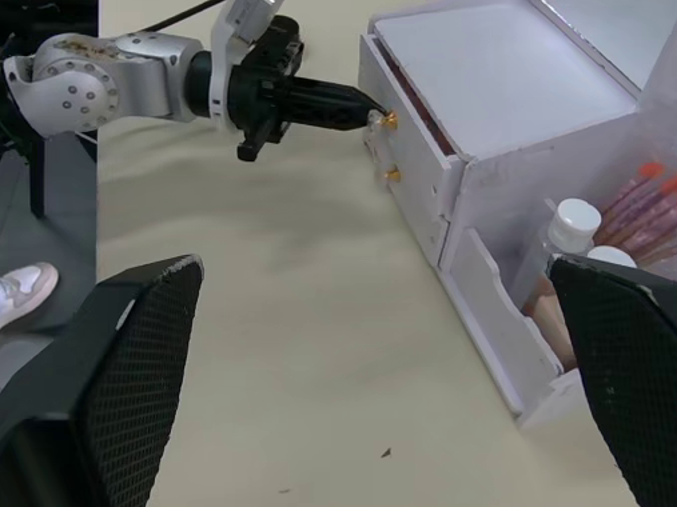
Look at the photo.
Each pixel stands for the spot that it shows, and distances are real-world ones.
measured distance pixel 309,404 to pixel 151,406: 25.7 cm
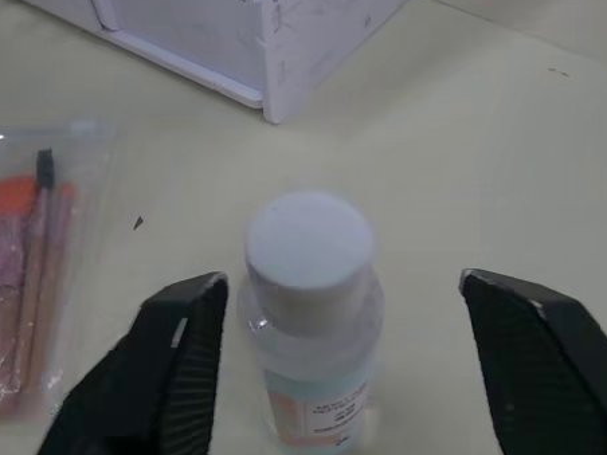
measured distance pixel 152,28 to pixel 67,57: 6.2 cm
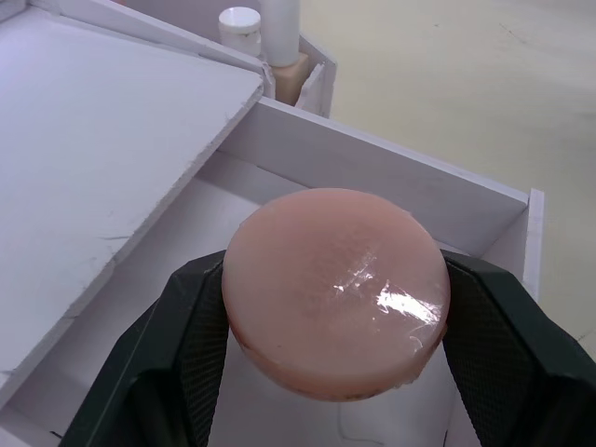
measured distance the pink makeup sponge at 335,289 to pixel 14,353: 7.5 cm
